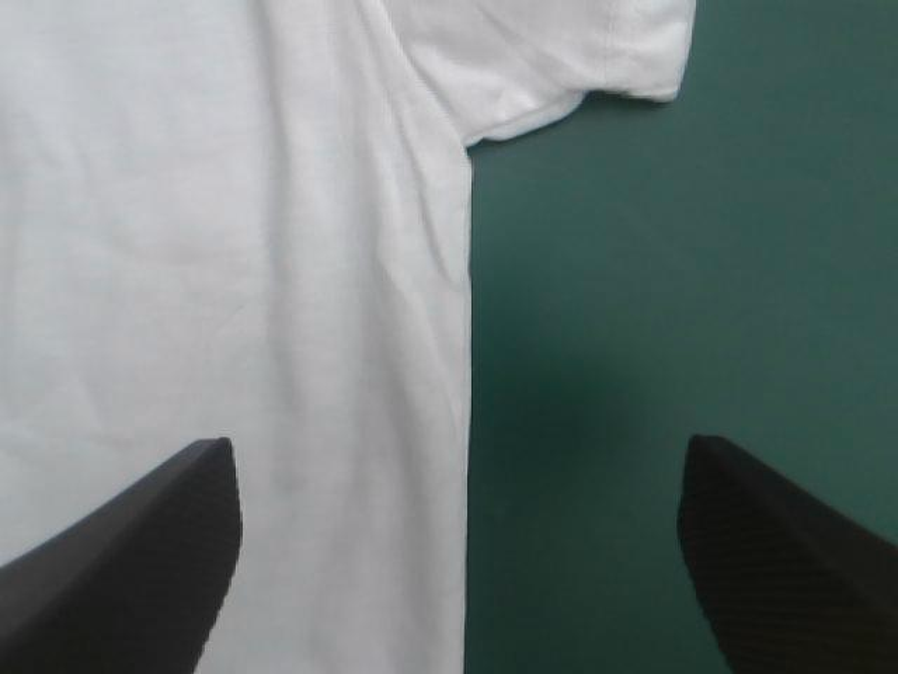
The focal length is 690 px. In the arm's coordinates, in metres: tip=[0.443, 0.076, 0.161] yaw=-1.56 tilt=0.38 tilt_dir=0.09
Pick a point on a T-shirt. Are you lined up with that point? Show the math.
T-shirt: at (235, 176)
Going straight down, the gripper lands at: (459, 424)
Gap right in the picture ≈ -0.064 m
Gap up in the picture ≈ 0.068 m
Picture right, in the arm's axes = (cos(yaw), sin(yaw)) = (cos(-1.56), sin(-1.56)) = (0.011, -1.000)
Picture up, in the arm's axes = (-sin(yaw), cos(yaw)) = (1.000, 0.011)
Move = gap right × picture right + gap up × picture up = -0.064 × (0.011, -1.000) + 0.068 × (1.000, 0.011) = (0.067, 0.065) m
Goal = tip + move = (0.443, 0.076) + (0.067, 0.065) = (0.510, 0.141) m
Distance to move = √(0.067² + 0.065²) = 0.093 m
Lined up (within 0.02 m)? 0.093 ≥ 0.02, so no
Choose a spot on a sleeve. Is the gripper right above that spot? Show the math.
Sleeve: at (510, 66)
Going straight down, the gripper lands at: (459, 424)
Gap right in the picture ≈ 0.012 m
Gap up in the picture ≈ 0.100 m
Picture right, in the arm's axes = (cos(yaw), sin(yaw)) = (cos(-1.56), sin(-1.56)) = (0.011, -1.000)
Picture up, in the arm's axes = (-sin(yaw), cos(yaw)) = (1.000, 0.011)
Move = gap right × picture right + gap up × picture up = 0.012 × (0.011, -1.000) + 0.100 × (1.000, 0.011) = (0.100, -0.011) m
Goal = tip + move = (0.443, 0.076) + (0.100, -0.011) = (0.543, 0.065) m
Distance to move = √(0.100² + (-0.011)²) = 0.101 m
Lined up (within 0.02 m)? 0.101 ≥ 0.02, so no
